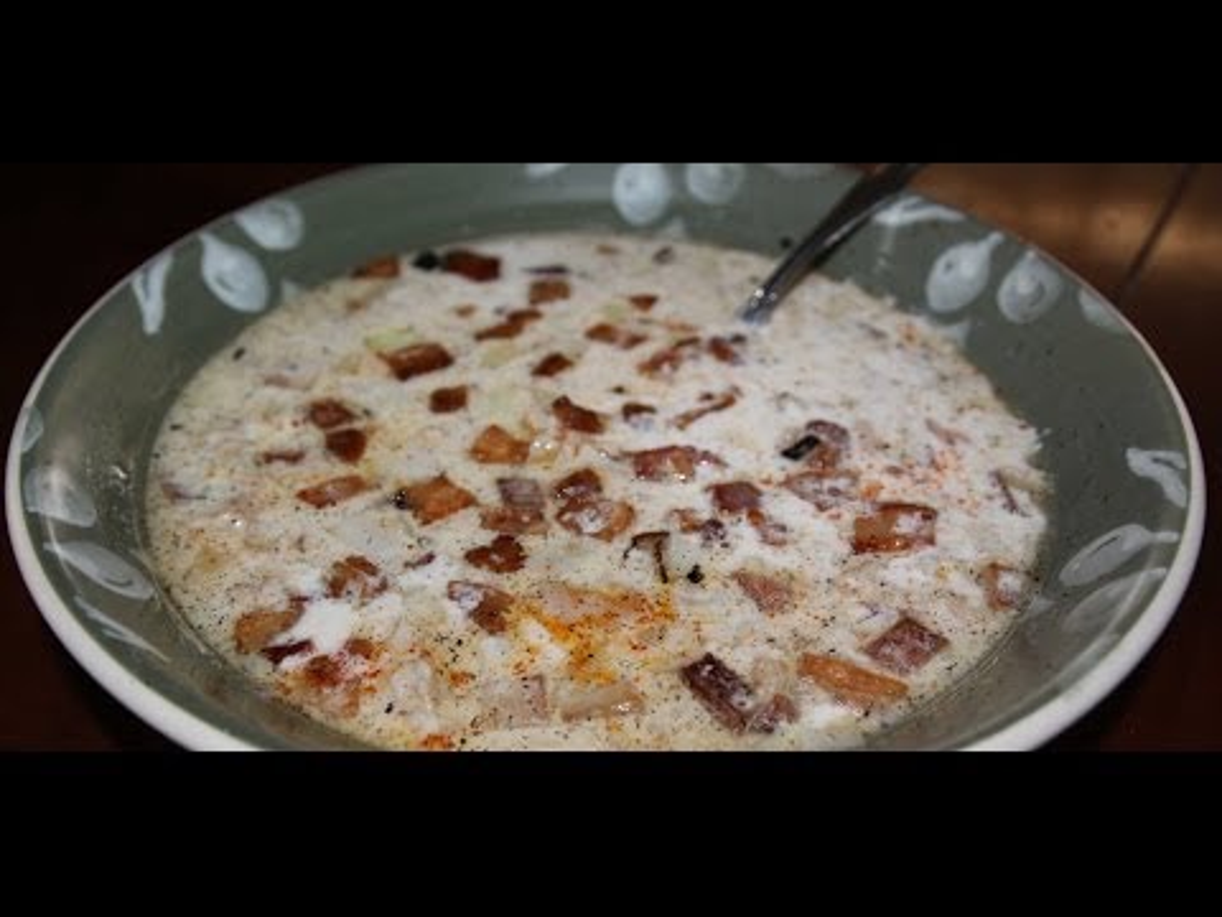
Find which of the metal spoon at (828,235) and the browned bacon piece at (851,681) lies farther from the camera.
the metal spoon
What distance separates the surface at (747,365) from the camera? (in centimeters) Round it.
38 cm
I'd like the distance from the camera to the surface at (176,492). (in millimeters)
346 mm
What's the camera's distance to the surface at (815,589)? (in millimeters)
327 mm
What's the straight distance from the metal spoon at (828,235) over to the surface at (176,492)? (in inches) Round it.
6 in
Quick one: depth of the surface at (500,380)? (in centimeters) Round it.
38 cm
